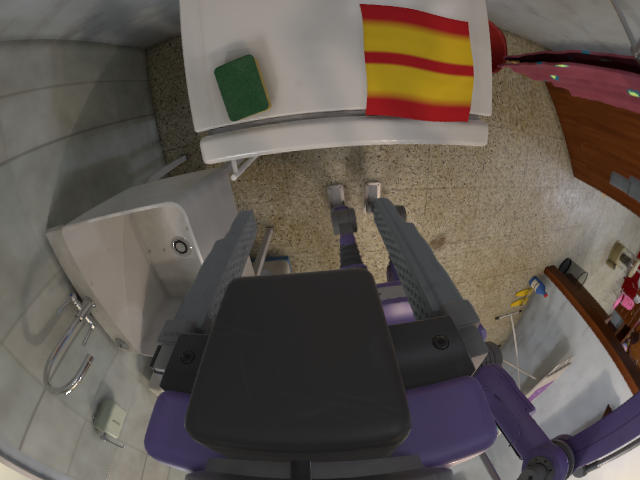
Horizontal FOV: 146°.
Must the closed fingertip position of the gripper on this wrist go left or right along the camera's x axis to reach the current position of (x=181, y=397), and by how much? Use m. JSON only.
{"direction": "left", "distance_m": 0.030}

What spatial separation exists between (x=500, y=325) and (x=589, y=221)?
1489 mm

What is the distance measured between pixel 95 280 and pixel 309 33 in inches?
34.71

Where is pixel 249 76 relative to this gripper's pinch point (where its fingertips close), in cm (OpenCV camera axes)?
(-9.9, -22.3, 13.5)

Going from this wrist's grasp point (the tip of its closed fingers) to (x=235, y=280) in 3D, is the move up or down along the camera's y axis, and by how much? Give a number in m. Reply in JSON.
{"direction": "down", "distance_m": 0.026}

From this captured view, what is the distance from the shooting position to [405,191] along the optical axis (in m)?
1.332

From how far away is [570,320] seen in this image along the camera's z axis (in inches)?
52.30

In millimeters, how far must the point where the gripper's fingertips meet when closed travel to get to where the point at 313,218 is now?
1243

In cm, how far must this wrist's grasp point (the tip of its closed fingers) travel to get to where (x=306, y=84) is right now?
28.6

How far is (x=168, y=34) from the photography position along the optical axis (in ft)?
2.542

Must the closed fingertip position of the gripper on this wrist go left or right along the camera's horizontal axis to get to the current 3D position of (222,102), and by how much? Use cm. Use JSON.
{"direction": "left", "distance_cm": 15.6}

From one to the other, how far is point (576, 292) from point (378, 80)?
2.498 metres

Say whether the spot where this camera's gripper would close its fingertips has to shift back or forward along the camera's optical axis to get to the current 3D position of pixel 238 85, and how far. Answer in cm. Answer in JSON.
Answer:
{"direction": "forward", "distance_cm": 14.1}

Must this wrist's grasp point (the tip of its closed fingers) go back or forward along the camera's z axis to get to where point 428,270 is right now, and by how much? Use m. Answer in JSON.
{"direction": "back", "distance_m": 0.074}

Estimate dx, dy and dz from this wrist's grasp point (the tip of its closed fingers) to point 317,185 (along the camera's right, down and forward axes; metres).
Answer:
(-0.009, -0.272, 1.138)

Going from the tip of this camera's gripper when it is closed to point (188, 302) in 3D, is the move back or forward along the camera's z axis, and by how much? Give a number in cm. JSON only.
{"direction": "back", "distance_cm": 7.8}

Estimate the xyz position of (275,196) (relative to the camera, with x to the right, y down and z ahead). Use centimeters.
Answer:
(-24.1, -23.6, 133.0)

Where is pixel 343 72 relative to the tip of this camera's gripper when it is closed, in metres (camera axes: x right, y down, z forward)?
(0.041, -0.246, 0.163)

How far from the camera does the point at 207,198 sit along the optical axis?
1.812 feet

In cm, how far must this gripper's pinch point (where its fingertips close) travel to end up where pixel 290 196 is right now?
119.6
